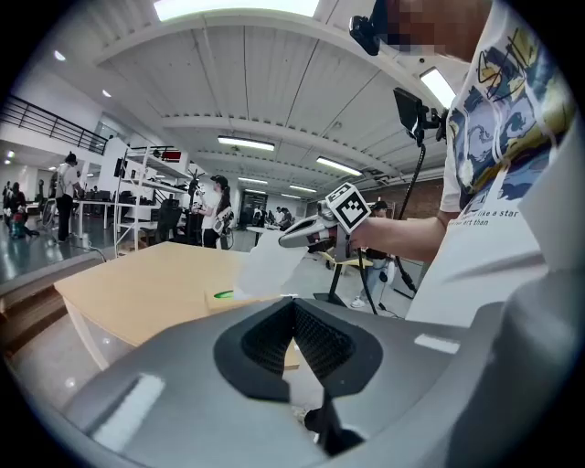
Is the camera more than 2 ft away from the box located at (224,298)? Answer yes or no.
No.
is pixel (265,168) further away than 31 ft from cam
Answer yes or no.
No.
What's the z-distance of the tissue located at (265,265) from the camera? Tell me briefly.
About 1.0 ft from the camera.
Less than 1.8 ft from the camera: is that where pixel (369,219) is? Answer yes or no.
Yes.
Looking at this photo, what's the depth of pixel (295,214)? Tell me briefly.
17.9 ft or so.
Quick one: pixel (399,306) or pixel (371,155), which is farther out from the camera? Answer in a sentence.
The more distant is pixel (371,155).
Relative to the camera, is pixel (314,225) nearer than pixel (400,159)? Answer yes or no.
Yes.
